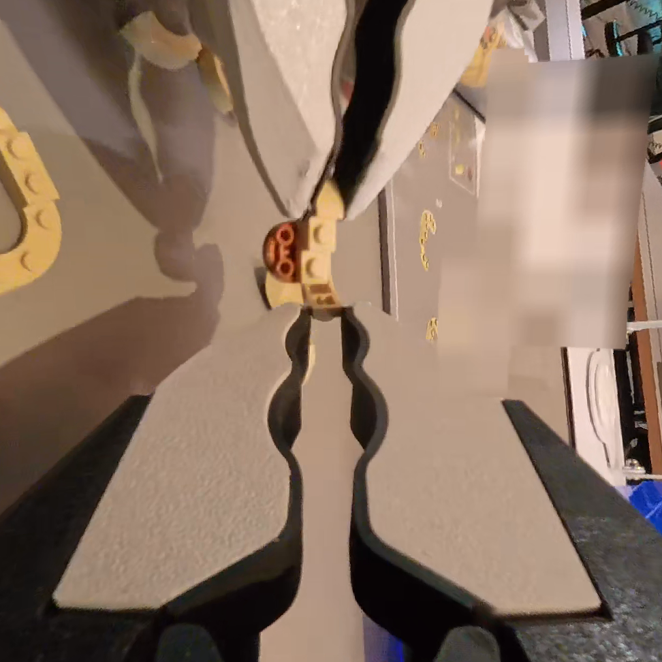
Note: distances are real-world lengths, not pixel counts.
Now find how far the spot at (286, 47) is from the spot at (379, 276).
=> It's about 153 mm.
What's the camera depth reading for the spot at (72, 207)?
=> Somewhere near 143 mm.
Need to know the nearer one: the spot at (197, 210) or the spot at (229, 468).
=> Looks like the spot at (229, 468).
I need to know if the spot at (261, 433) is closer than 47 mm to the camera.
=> no
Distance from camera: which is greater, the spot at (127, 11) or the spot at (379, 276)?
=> The spot at (379, 276), it's more distant.
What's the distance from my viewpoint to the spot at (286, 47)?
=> Approximately 109 mm.
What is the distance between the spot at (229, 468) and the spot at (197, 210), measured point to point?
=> I get 115 mm.
